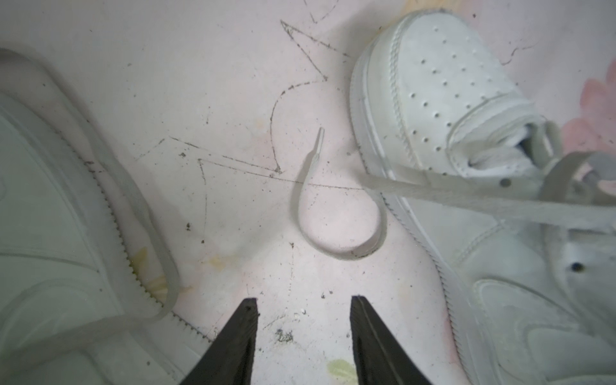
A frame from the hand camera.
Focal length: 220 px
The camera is 16 cm above the table.
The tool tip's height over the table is 6 cm.
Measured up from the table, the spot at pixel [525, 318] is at 7 cm.
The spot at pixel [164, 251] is 0 cm above the table.
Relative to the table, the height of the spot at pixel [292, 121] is 0 cm.
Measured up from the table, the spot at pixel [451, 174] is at 6 cm.
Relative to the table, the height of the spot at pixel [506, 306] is 7 cm.
